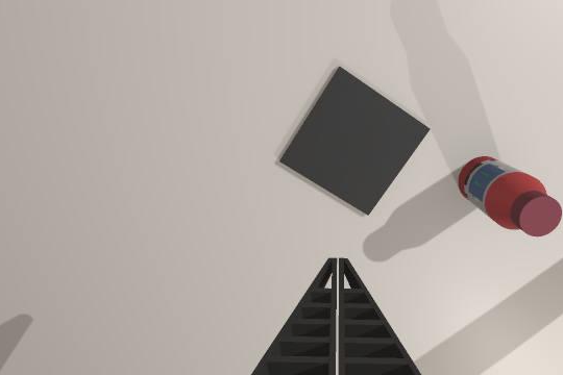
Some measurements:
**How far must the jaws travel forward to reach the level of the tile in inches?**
Roughly 8.0 inches.

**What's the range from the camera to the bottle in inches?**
Roughly 11.1 inches.

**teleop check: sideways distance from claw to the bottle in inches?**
4.9 inches to the right.

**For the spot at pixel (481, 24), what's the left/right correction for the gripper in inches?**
4.6 inches to the right.

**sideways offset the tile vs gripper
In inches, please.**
0.5 inches to the right.

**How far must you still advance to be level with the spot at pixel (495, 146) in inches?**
Roughly 8.5 inches.

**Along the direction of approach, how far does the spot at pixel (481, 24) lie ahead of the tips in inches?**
Roughly 9.7 inches.

